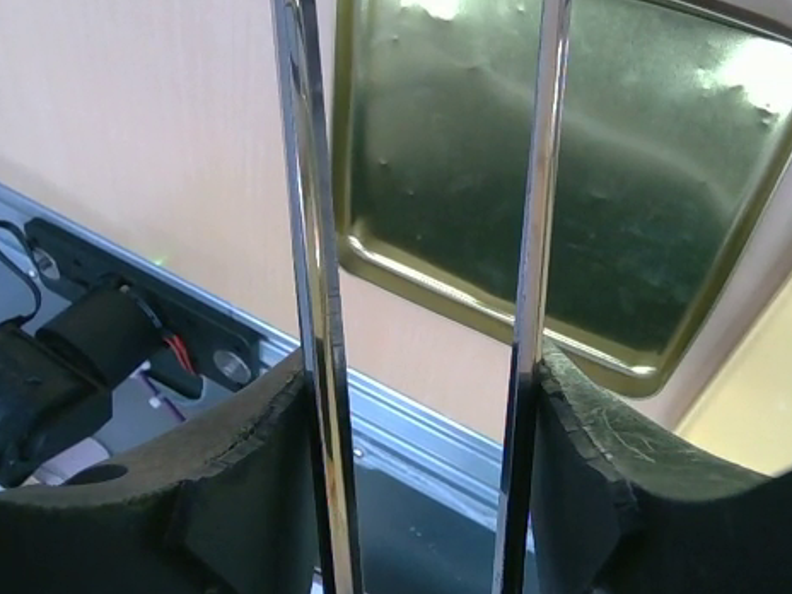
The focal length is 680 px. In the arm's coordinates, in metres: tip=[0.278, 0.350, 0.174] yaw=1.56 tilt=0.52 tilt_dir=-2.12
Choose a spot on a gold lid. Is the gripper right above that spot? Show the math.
Gold lid: pixel (586, 149)
Going straight down, the gripper lands at: (604, 113)
Offset right in the image ≈ -0.006 m
Offset up in the image ≈ -0.016 m
Image right, in the arm's axes = (cos(yaw), sin(yaw)) = (cos(1.56), sin(1.56)) = (0.011, 1.000)
Image up, in the arm's axes = (-sin(yaw), cos(yaw)) = (-1.000, 0.011)
Move = offset right * image right + offset up * image up = -0.006 * (0.011, 1.000) + (-0.016) * (-1.000, 0.011) = (0.016, -0.006) m
Goal = tip + move = (0.278, 0.350) + (0.016, -0.006) = (0.294, 0.344) m
Length of the move = sqrt(0.016^2 + (-0.006)^2) = 0.017 m
Lined up (within 0.02 m)? 0.017 < 0.02, so yes
